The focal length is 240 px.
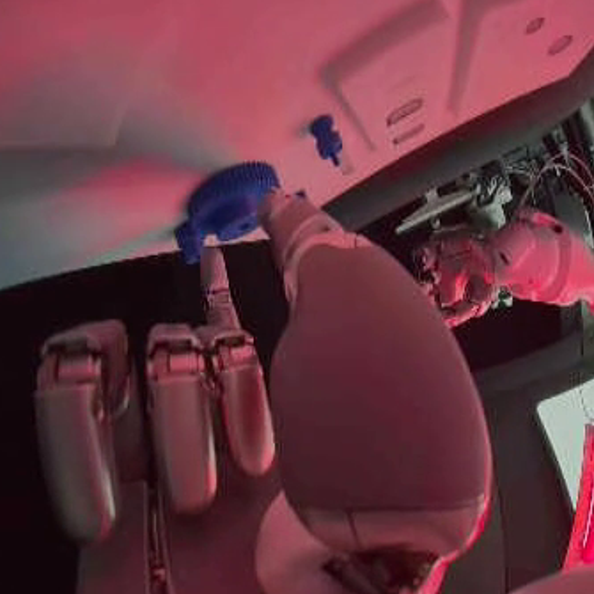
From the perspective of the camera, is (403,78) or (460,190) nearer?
(403,78)

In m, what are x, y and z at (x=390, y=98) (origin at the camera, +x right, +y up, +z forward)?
(0.050, 0.083, 0.104)

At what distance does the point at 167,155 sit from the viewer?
0.283 ft

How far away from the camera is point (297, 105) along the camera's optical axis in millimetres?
97

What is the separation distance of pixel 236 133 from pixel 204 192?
36 mm

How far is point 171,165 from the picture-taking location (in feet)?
0.306

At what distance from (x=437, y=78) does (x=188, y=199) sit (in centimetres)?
15.3

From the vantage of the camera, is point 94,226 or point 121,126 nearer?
point 121,126

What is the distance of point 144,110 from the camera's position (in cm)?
5.9

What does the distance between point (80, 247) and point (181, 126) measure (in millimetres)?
92

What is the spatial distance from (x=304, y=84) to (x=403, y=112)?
0.246 ft

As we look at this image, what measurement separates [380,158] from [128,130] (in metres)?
0.202

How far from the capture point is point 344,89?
0.289 feet

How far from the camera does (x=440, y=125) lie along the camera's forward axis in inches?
6.40

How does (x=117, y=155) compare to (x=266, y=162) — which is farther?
(x=266, y=162)

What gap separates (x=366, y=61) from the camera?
76 millimetres

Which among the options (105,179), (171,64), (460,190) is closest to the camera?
(171,64)

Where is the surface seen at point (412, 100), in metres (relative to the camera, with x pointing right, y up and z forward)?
(0.067, 0.090, 0.111)

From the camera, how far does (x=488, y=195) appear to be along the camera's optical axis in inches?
47.88

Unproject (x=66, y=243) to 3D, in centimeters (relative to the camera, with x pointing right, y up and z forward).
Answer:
(-12.4, 2.4, 9.0)

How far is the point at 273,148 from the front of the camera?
0.123 metres

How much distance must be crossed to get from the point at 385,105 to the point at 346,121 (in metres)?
0.024

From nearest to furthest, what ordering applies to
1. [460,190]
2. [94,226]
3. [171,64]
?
[171,64] → [94,226] → [460,190]
